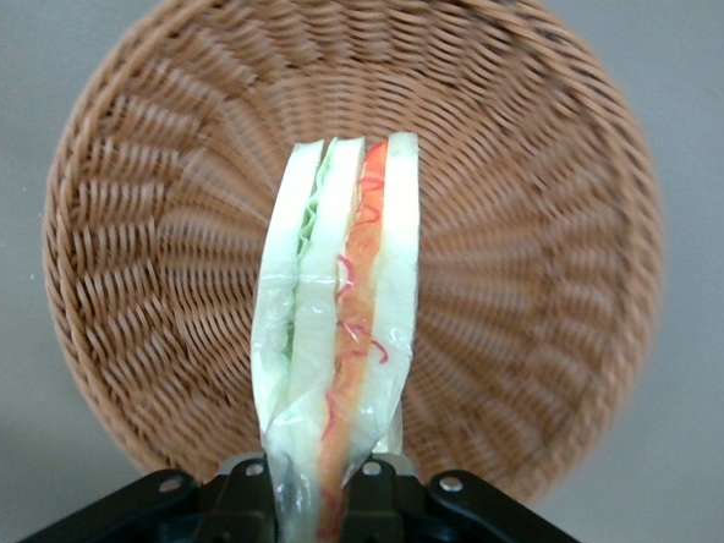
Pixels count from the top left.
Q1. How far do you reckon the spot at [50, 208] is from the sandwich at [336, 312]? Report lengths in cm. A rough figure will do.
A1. 18 cm

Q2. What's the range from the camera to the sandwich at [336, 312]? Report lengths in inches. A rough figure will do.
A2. 5 in

